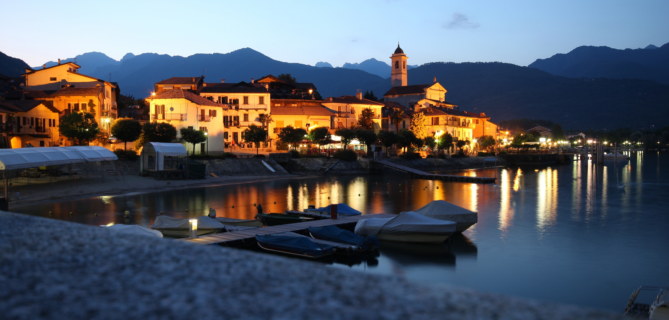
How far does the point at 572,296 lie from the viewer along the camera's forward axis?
17281 mm

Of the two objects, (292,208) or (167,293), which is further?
(292,208)

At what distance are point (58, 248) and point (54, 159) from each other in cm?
4149

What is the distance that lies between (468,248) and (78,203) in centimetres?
2904

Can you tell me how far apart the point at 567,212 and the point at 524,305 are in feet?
132

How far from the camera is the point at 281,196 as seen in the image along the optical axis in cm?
4378

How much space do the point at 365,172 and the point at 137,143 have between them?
35142 mm

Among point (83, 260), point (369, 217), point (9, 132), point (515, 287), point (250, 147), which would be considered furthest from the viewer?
point (250, 147)

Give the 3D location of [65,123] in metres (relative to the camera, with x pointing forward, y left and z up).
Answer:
(53.47, 31.16, 4.28)

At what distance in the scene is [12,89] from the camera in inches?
2874

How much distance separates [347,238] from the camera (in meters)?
22.3

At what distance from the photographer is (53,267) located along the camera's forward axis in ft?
7.75

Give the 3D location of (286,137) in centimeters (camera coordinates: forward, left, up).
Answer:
(7525, 781, 370)

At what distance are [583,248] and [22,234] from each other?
88.8 feet

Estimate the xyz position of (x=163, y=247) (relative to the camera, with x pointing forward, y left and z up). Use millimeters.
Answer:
(2611, 969, -494)

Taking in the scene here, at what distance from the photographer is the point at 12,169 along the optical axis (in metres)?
33.1

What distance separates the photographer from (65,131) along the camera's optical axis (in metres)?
52.7

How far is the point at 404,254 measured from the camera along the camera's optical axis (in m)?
22.1

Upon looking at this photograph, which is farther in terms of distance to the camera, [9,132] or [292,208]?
[9,132]

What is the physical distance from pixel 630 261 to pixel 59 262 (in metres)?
25.7

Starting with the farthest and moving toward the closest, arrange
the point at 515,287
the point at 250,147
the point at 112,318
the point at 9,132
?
the point at 250,147, the point at 9,132, the point at 515,287, the point at 112,318

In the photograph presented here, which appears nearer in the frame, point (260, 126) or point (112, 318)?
point (112, 318)

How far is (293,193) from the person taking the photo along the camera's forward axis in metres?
46.3
